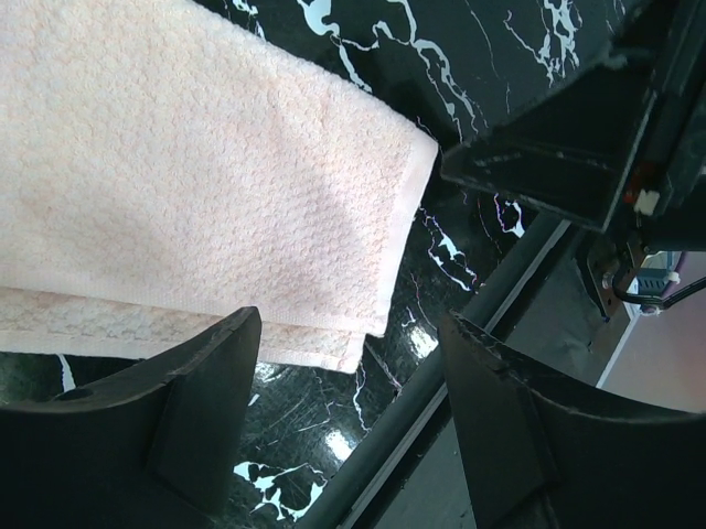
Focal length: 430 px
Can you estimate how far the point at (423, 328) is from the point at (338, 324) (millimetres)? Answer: approx 63 mm
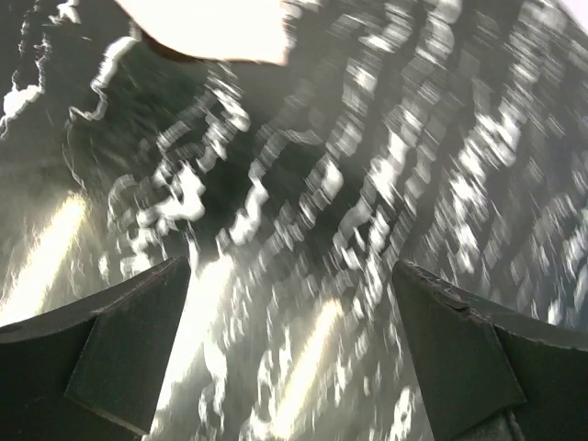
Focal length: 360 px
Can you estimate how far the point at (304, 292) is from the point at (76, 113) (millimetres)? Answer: approx 226 mm
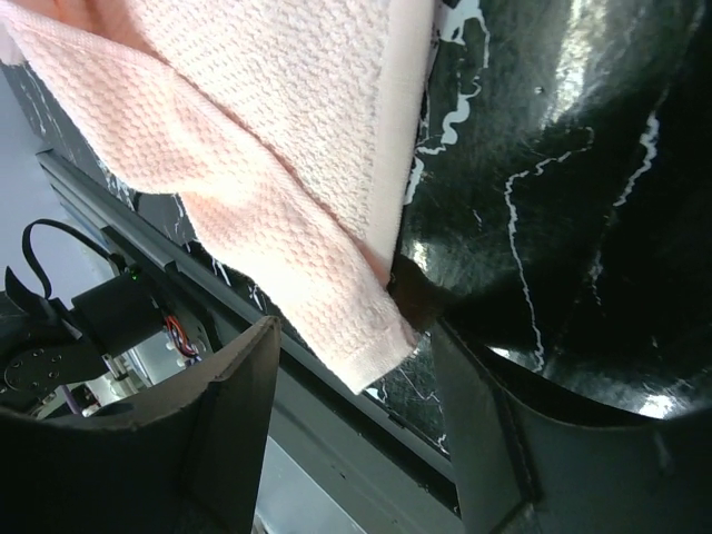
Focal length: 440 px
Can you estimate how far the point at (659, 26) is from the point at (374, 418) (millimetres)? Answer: approx 204 mm
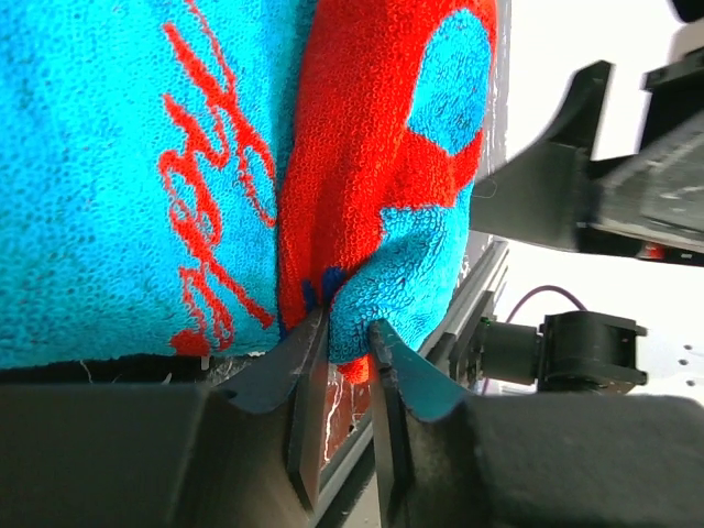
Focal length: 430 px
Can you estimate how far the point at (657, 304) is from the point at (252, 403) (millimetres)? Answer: approx 780 mm
